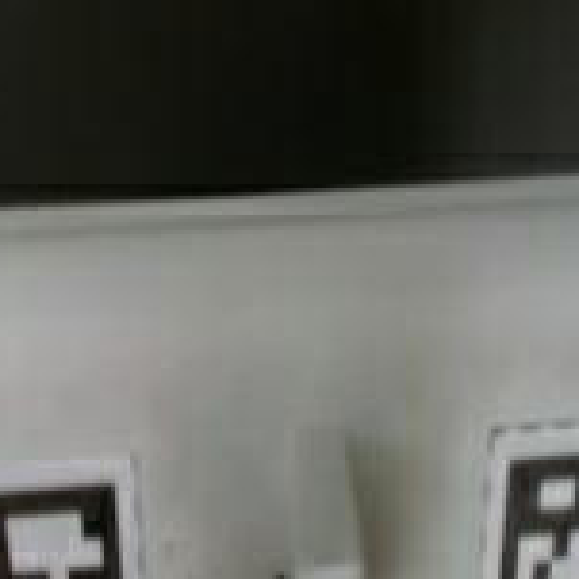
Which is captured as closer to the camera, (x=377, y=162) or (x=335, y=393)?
(x=335, y=393)

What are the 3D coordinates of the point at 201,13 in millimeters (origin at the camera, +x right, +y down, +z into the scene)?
(-18, -32, 125)

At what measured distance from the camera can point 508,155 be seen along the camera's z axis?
0.447ft

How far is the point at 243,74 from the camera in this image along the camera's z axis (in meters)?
0.13

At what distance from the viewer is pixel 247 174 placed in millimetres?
133

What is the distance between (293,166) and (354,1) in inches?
0.91

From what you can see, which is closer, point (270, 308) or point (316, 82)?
point (270, 308)

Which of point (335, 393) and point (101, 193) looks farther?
point (101, 193)

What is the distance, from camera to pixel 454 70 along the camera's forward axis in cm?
13.2

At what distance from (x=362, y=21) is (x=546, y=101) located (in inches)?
1.68

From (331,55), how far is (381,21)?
11 millimetres

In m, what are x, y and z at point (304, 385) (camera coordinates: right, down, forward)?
(0.002, 0.007, 0.079)

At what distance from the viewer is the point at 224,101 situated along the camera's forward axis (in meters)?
0.13

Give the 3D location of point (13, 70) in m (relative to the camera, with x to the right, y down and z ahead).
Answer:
(-0.056, -0.025, 0.125)

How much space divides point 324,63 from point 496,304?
0.06 m

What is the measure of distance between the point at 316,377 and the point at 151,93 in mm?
65

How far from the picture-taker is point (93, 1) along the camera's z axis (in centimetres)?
12.3

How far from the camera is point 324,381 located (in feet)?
0.26

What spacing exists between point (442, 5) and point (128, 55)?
66mm

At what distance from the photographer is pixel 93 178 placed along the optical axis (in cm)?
13.0

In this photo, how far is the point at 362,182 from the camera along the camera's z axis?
0.442 ft
